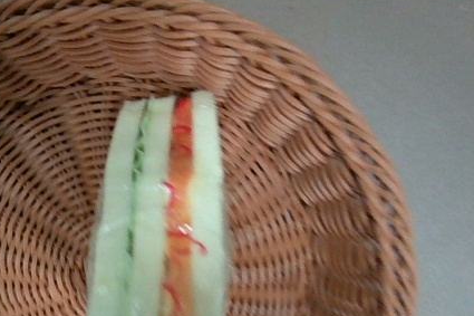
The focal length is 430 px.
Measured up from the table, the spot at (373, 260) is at 3.5 centimeters.
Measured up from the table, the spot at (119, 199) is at 6.8 centimeters.
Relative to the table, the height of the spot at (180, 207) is 7.2 centimeters.
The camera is 24.4 centimeters above the table.
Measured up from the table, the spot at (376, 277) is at 3.8 centimeters.
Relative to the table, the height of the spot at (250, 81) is 3.1 centimeters.
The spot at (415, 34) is 0.0 centimeters above the table.
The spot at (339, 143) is 3.9 centimeters above the table.
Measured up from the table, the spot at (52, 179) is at 0.0 centimeters.
